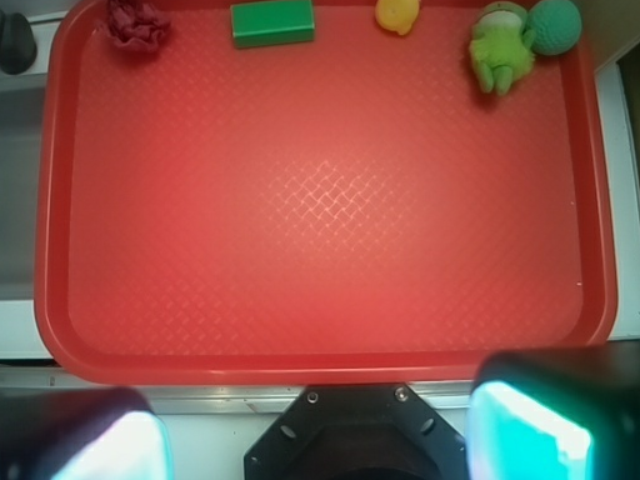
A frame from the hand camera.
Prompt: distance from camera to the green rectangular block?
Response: 29.9 cm

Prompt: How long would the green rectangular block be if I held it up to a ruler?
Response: 6.1 cm

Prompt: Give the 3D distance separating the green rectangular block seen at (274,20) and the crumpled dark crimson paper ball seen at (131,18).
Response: 10.4 cm

